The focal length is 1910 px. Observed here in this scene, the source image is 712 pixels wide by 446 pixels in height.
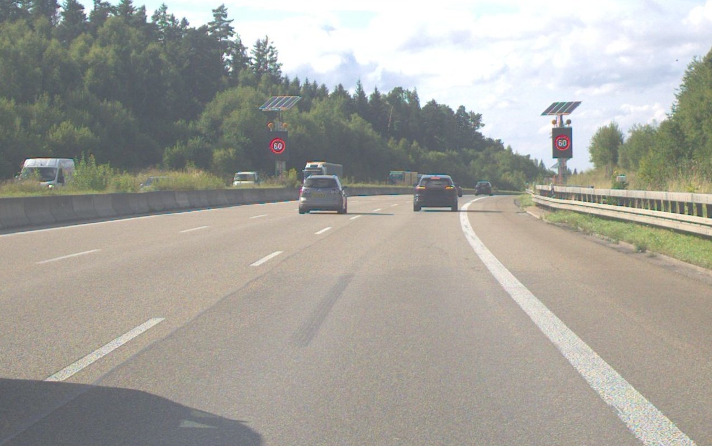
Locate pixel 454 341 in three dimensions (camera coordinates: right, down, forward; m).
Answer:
(0.90, 1.07, 17.56)

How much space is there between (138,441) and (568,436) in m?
2.54

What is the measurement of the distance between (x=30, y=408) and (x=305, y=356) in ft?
13.4

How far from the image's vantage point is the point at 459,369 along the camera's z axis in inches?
592

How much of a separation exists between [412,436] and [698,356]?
18.4 feet

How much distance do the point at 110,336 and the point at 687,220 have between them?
24.1 metres

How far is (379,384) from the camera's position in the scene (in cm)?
1399

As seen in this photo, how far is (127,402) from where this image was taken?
1275 cm

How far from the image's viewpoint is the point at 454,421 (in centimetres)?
1192

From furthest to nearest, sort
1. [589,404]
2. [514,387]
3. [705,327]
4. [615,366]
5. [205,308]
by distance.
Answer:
[205,308] > [705,327] > [615,366] > [514,387] > [589,404]

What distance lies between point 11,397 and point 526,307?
390 inches

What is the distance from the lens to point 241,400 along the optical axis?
12.9 meters

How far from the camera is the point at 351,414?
12011 millimetres

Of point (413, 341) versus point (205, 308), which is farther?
point (205, 308)

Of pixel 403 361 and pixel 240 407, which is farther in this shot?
pixel 403 361

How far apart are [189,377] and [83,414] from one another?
2177 mm

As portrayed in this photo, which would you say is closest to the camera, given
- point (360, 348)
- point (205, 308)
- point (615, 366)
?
point (615, 366)

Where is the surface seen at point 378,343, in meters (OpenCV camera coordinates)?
(0.20, 1.08, 17.24)

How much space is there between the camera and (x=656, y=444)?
1094cm

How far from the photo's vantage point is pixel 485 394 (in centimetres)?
1339

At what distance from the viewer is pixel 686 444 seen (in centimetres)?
1090

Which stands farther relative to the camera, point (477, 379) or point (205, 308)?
point (205, 308)

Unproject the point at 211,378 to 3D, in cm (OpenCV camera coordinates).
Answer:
(-107, 115, 1430)
